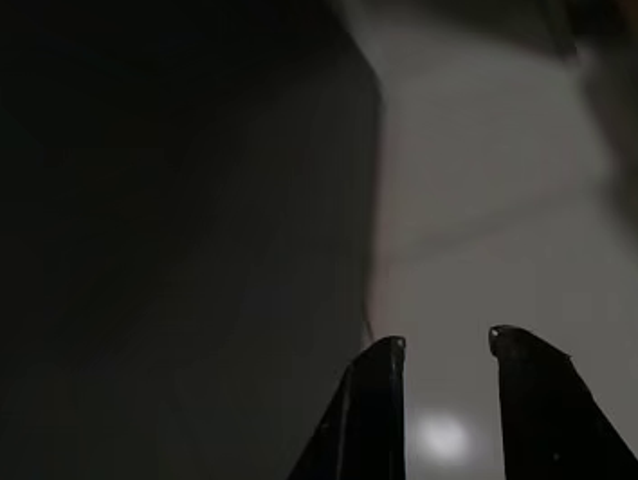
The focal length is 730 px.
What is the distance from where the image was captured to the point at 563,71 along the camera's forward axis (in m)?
0.870

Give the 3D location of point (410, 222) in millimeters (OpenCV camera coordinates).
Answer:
(112, -22, 879)

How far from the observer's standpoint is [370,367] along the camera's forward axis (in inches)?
4.15

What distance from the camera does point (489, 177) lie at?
85.8 cm

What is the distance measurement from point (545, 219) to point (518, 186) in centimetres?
5.2

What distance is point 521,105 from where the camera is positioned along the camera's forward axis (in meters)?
0.874

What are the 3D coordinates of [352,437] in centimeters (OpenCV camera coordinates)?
(0.4, 2.2, 8.3)

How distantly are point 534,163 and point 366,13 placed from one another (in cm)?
32.5

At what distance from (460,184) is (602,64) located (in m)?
0.230

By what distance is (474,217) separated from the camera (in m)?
0.850

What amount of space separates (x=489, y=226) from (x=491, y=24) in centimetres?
28.5

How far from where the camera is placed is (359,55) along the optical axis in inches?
31.74

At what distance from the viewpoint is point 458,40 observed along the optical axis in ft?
3.095

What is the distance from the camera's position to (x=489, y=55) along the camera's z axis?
0.917 meters

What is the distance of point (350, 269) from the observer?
0.778 metres

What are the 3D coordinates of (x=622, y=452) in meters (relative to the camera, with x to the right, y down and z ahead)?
(0.034, 0.024, 0.079)
